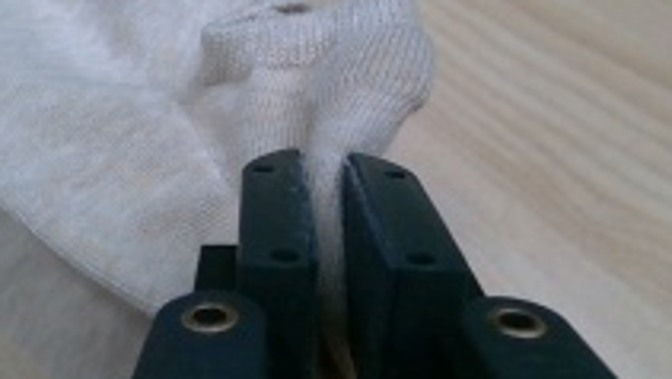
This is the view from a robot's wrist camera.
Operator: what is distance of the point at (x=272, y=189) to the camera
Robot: 91 mm
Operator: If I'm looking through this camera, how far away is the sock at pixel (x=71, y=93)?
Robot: 120 mm
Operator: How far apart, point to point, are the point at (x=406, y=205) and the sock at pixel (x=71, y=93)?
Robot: 68 mm
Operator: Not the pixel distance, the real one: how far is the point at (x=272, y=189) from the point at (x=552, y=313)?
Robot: 37 mm
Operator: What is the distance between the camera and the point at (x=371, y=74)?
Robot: 108 mm
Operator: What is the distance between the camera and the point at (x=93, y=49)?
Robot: 136 mm
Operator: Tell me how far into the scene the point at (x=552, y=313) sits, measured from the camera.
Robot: 75 mm
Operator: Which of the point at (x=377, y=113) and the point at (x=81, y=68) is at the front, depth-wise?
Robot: the point at (x=377, y=113)
